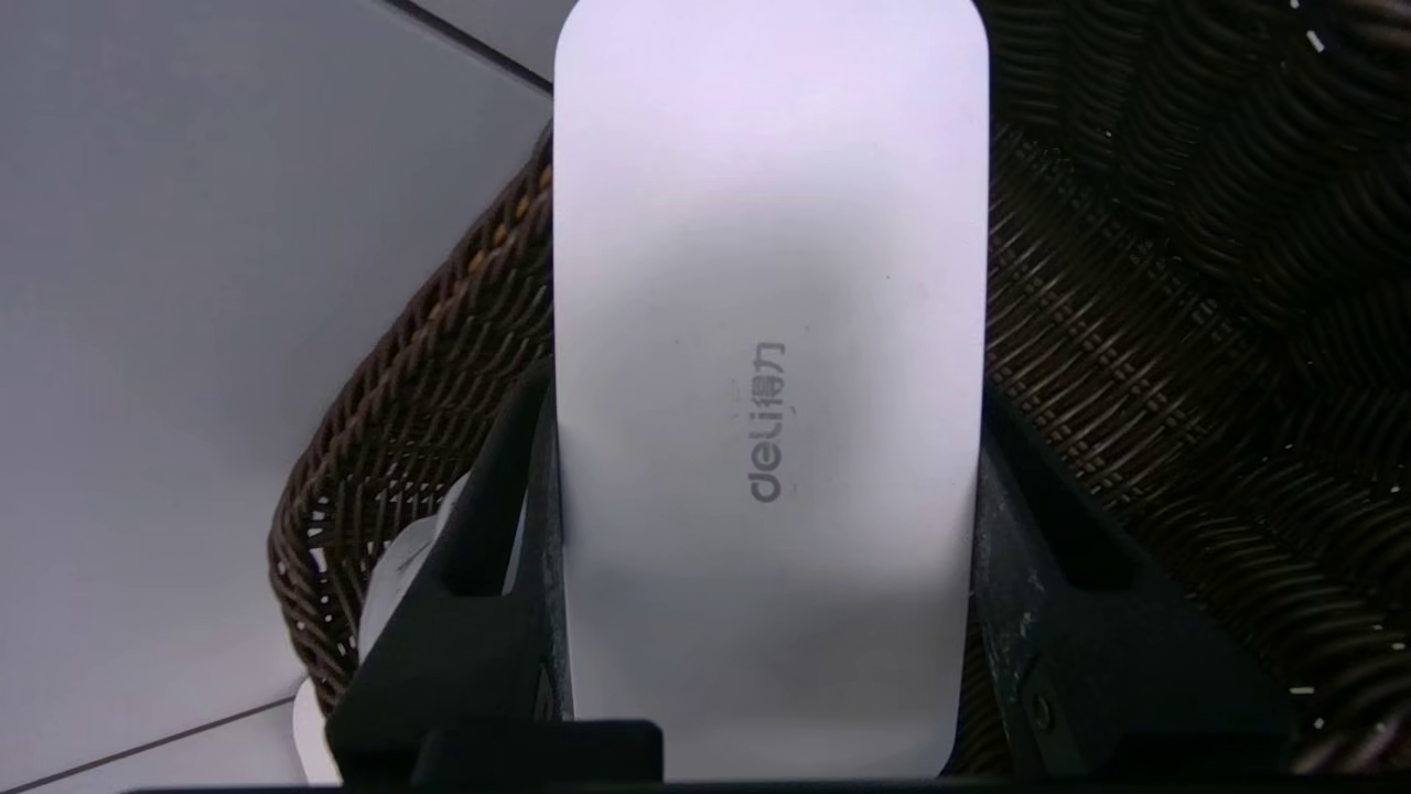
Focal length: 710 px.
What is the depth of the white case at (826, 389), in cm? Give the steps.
Physical span ~ 6.4 cm
Endpoints: (558, 389), (980, 389)
Apparent span = 980 - 558 = 422 px
Distance = focal length * physical span / apparent span = 710 * 6.4 / 422 = 10.8 cm
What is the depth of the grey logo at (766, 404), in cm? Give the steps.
Physical span ~ 2.5 cm
Endpoints: (763, 502), (768, 342)
Apparent span = sqrt((768 - 763)**2 + (502 - 342)**2) = 160 px
Distance = focal length * physical span / apparent span = 710 * 2.5 / 160 = 11.1 cm
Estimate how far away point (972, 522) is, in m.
0.109
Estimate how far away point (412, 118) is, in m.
0.175
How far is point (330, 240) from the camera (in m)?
0.191
